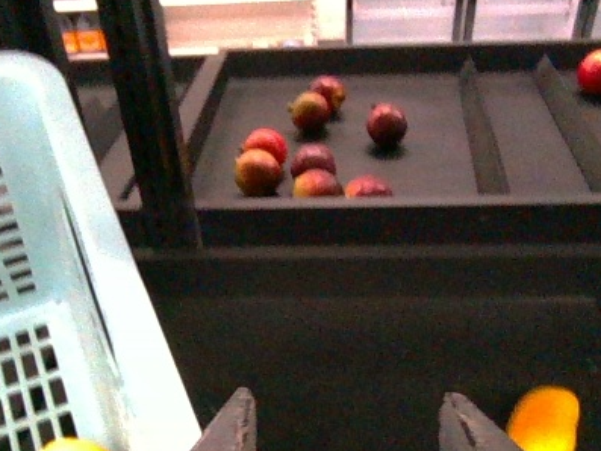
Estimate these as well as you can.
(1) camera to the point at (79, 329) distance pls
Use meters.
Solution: 0.413
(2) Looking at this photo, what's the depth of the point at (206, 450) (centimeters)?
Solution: 7.8
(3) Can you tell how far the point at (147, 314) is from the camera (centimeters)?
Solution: 22.9
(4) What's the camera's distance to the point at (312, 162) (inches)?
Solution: 39.1
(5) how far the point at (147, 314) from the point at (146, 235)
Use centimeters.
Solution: 60.2
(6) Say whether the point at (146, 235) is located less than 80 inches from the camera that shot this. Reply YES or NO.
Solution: YES
